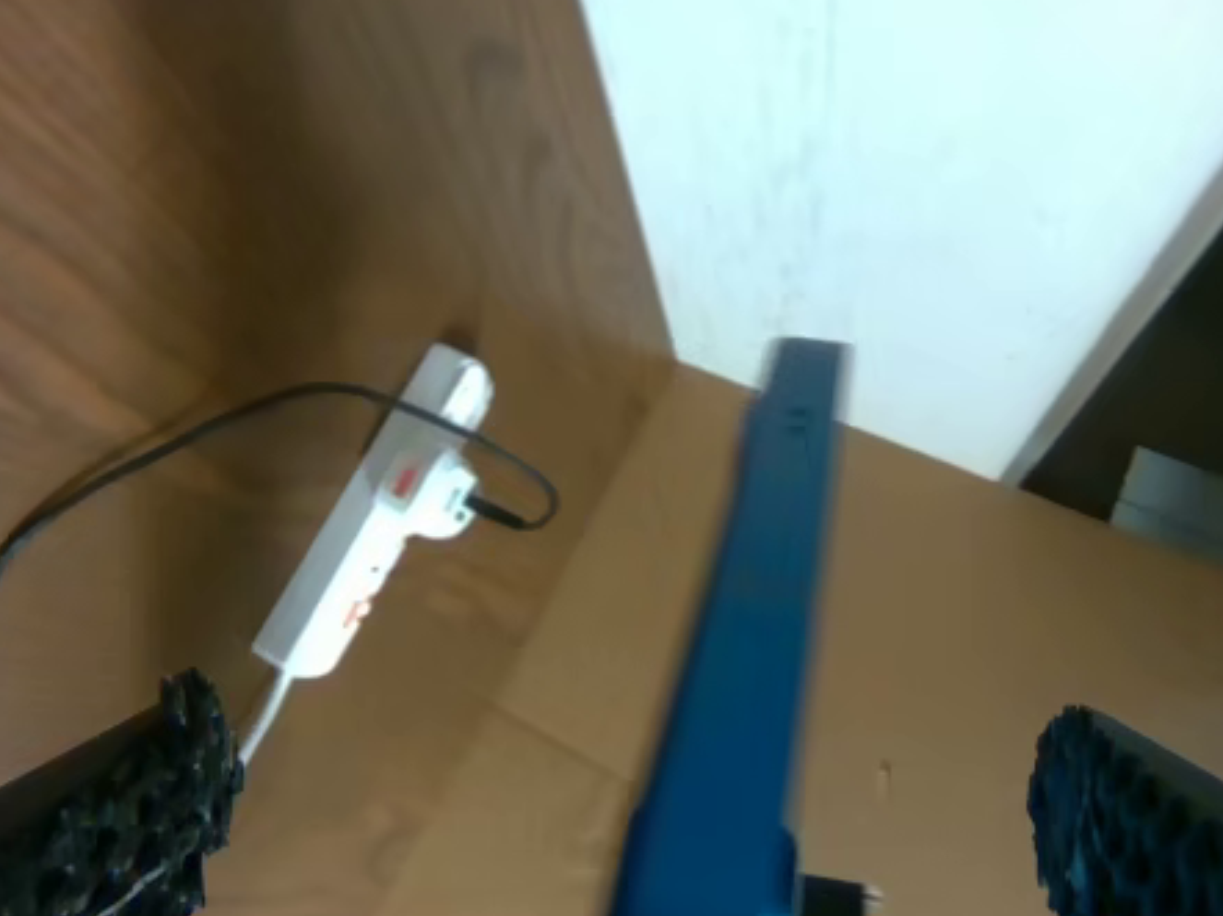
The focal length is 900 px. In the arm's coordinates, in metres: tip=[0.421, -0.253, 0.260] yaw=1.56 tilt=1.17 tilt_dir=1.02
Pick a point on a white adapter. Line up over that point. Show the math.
White adapter: at (402, 496)
Where the gripper would land: left of the image
Error right in the image ≈ 0.152 m
Error up in the image ≈ -0.321 m
Image right, in the arm's axes = (cos(yaw), sin(yaw)) = (cos(1.56), sin(1.56)) = (0.011, 1.000)
Image up, in the arm's axes = (-sin(yaw), cos(yaw)) = (-1.000, 0.011)
Move = error right · image right + error up · image up = 0.152 · (0.011, 1.000) + (-0.321) · (-1.000, 0.011) = (0.323, 0.148) m
Goal = tip + move = (0.421, -0.253) + (0.323, 0.148) = (0.744, -0.105) m
Length of the move = √(0.323² + 0.148²) = 0.355 m
Lined up before moving (within 0.02 m)? 0.355 ≥ 0.02, so no
